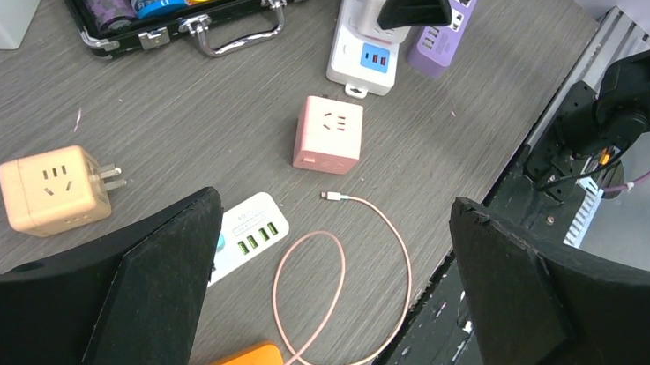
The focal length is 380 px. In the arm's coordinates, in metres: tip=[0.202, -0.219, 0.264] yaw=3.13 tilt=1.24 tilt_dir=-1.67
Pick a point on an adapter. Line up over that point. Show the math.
Adapter: pixel (54, 186)
Spot straight below the gripper: (273, 259)
Error right in the picture ≈ -0.180 m
Error up in the picture ≈ 0.045 m
Picture right, in the arm's axes = (cos(yaw), sin(yaw)) = (cos(3.13), sin(3.13)) = (-1.000, 0.012)
Picture up, in the arm's axes = (-sin(yaw), cos(yaw)) = (-0.012, -1.000)
Move = error right × picture right + error up × picture up = -0.180 × (-1.000, 0.012) + 0.045 × (-0.012, -1.000) = (0.179, -0.047) m
Target = tip + move = (0.202, -0.219) + (0.179, -0.047) = (0.381, -0.266) m
Length of the move = √(0.179² + (-0.047)²) = 0.185 m
Lined up to begin with (within 0.02 m)? 0.185 ≥ 0.02, so no
